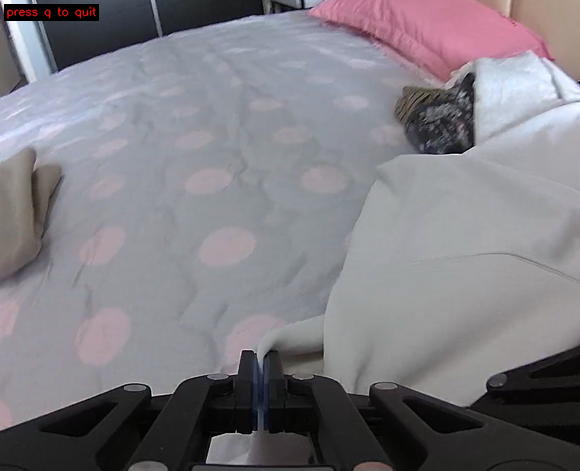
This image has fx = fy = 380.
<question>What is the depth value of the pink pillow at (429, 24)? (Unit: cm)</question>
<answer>86.9 centimetres</answer>
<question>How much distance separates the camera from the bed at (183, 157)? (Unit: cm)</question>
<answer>61.3 centimetres</answer>
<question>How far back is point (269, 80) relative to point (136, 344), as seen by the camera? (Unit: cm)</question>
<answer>48.9 centimetres</answer>
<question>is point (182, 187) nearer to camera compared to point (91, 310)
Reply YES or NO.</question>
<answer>NO</answer>
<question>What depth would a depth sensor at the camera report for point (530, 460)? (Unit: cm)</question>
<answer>5.2 centimetres</answer>
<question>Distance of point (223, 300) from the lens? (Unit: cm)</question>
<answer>39.4 centimetres</answer>
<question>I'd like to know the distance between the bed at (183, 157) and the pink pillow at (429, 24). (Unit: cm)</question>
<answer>75.9 centimetres</answer>
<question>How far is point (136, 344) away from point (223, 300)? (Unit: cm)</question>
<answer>10.4 centimetres</answer>
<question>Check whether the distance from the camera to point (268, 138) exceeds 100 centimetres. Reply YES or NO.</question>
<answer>NO</answer>
